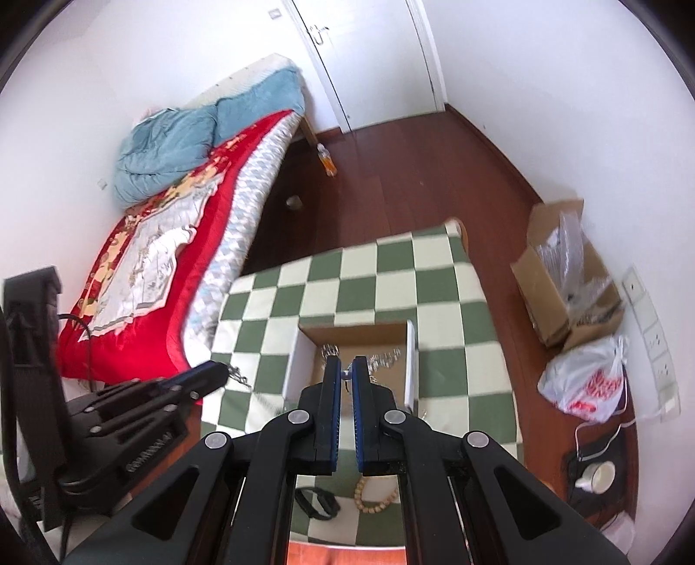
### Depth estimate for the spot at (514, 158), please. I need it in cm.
roughly 102.0 cm

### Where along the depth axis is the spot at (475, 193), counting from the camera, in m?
roughly 1.133 m

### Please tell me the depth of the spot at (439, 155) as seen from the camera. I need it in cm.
roughly 139.6 cm

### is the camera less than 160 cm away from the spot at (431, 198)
yes

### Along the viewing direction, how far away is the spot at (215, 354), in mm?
roughly 531 mm

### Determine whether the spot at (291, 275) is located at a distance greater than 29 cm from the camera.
yes

